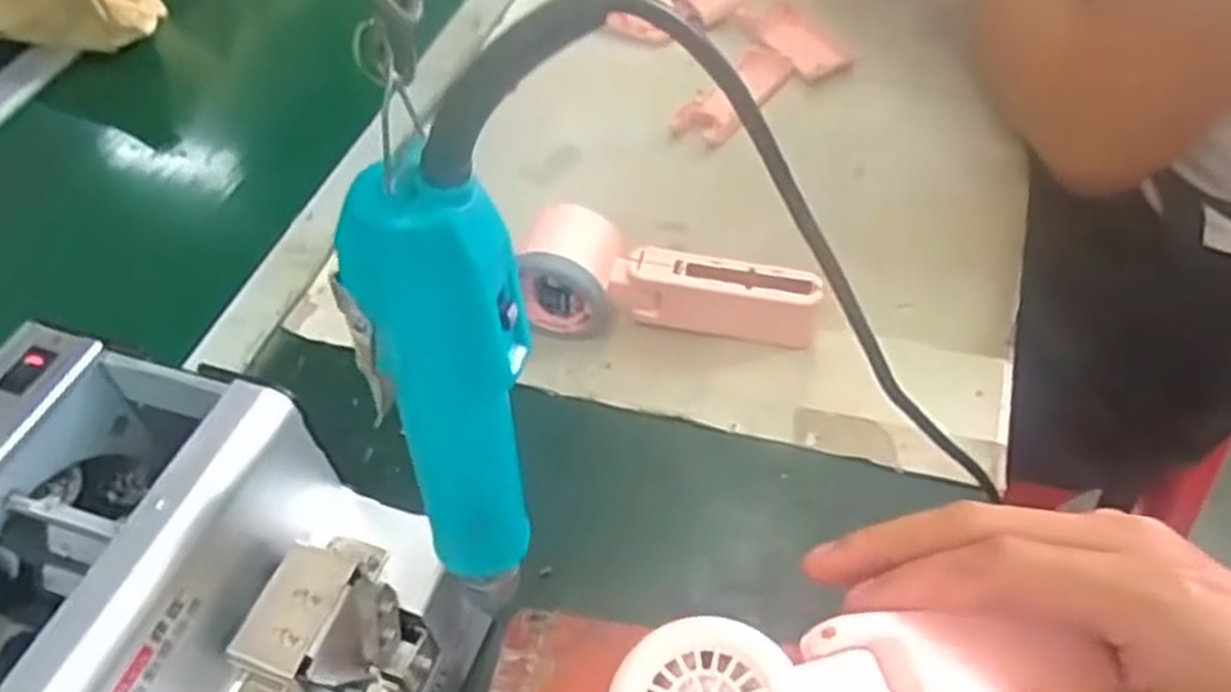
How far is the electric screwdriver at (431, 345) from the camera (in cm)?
27.5
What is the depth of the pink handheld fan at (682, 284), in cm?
50.1
